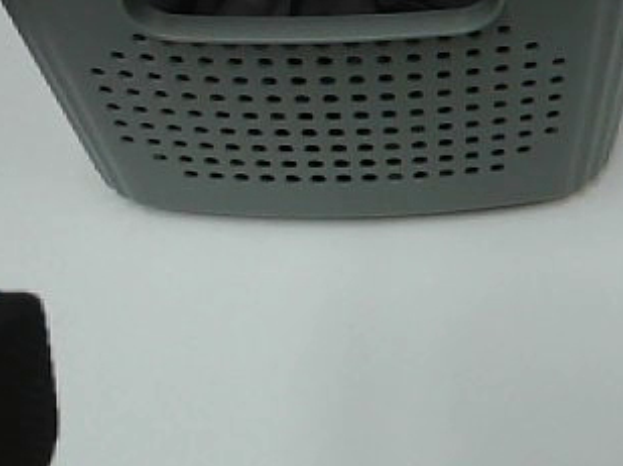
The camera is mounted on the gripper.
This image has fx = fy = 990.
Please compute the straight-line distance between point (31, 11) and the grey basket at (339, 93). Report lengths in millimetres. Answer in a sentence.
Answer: Point (31, 11) and the grey basket at (339, 93) are 108 millimetres apart.
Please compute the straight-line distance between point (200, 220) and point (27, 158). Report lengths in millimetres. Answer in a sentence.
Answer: Point (200, 220) and point (27, 158) are 91 millimetres apart.
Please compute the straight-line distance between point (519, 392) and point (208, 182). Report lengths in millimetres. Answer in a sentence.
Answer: Point (519, 392) and point (208, 182) are 149 millimetres apart.
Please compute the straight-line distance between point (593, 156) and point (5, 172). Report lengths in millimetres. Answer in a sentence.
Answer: Point (593, 156) and point (5, 172) are 262 millimetres apart.
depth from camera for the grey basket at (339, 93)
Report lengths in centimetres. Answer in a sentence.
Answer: The z-distance from the camera to the grey basket at (339, 93) is 35.5 centimetres.
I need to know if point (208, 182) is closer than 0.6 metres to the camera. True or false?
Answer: true
